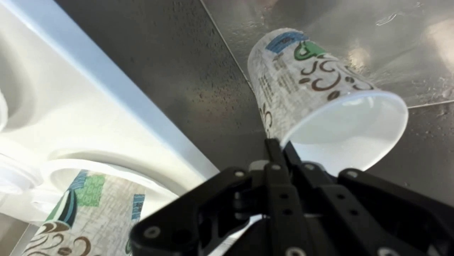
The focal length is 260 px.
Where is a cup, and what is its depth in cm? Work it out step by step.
Pixel: (339, 139)
Opposite edges: (248, 60), (387, 153)
Apparent size = √((387 - 248)² + (153 - 60)²) = 167 px
Physical size ≈ 13.0 cm
Distance from the camera = focal length × physical size / apparent size = 260 × 13.0 / 167 = 20.2 cm
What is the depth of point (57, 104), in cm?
16.6
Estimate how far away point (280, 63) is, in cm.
18.4
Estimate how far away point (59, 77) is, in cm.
14.5
